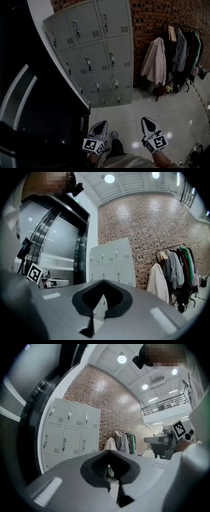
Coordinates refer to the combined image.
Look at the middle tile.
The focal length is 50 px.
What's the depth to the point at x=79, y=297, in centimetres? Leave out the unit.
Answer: 4.1
